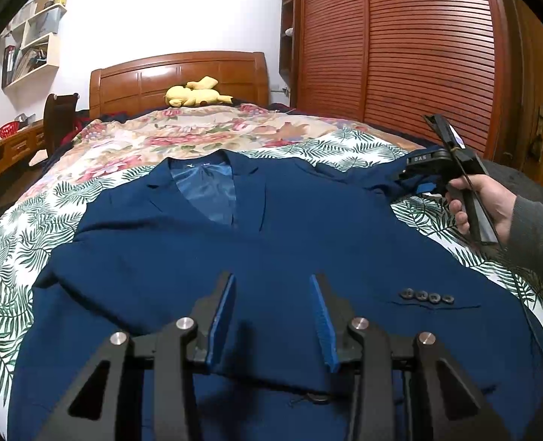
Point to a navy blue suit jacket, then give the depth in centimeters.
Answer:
[217, 256], 22.5 centimeters

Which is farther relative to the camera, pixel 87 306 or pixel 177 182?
pixel 177 182

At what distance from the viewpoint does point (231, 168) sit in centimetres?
43.6

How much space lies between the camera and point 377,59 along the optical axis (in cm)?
81.3

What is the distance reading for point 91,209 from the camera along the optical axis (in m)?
0.290

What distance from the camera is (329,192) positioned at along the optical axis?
340 mm

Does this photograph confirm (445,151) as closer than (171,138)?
Yes

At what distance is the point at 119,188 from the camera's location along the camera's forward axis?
14.03 inches

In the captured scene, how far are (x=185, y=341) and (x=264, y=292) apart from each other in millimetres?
112

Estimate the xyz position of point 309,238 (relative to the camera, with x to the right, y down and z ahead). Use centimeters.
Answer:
(4.1, 2.0, 25.2)

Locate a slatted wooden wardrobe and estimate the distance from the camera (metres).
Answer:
[408,53], 0.650 metres

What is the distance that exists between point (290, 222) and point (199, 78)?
171.1cm

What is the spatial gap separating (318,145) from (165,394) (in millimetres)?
682

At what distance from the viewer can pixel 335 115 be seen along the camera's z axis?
48.48 inches

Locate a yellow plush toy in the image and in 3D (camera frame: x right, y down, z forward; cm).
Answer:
[194,95], at (-53.5, -86.9, 136.6)

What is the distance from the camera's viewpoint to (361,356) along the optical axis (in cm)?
6.2

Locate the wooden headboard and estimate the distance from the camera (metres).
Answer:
[179, 76], 1.403 metres

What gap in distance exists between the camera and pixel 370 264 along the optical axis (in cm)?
20.8

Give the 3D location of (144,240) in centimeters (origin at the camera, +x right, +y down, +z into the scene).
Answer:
(-14.5, 2.2, 23.3)

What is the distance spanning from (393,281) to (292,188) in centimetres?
22.4

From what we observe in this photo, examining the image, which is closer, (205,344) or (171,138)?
(205,344)

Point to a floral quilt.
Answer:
[157,136]

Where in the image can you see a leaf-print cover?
[10,271]
